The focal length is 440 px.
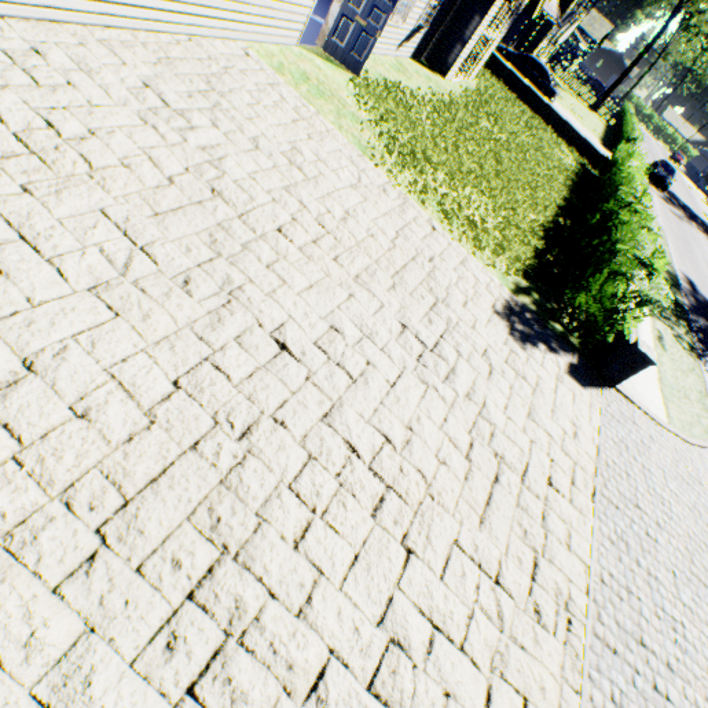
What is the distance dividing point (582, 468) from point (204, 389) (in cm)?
553

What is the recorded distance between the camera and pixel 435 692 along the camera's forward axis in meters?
3.57

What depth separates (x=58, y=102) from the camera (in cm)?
519

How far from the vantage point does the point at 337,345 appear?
528cm

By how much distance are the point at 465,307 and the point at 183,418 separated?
512 centimetres

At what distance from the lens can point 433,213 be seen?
898cm

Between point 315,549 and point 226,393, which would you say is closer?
point 315,549

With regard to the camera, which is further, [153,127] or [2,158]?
[153,127]

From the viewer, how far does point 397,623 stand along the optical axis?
12.3 ft

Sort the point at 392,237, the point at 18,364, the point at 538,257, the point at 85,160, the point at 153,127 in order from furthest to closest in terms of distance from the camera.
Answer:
1. the point at 538,257
2. the point at 392,237
3. the point at 153,127
4. the point at 85,160
5. the point at 18,364

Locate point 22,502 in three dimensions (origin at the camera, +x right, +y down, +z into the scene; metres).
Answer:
(-2.15, 0.96, 2.93)

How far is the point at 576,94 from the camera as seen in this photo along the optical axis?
44.8 m

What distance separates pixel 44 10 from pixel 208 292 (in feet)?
15.4

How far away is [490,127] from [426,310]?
12650 mm

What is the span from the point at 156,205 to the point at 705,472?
35.0ft

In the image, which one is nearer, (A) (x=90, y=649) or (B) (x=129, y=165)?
(A) (x=90, y=649)

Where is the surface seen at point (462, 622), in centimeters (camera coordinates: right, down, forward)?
(100, 246, 405)

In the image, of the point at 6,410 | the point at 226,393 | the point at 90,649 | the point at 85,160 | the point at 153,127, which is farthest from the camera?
the point at 153,127

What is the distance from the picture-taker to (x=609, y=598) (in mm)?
5187

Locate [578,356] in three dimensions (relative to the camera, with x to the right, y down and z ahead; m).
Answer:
(4.47, 0.05, 8.66)

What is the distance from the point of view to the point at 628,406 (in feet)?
27.9

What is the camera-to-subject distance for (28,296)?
3.72 m

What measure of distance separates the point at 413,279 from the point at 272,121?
375 cm
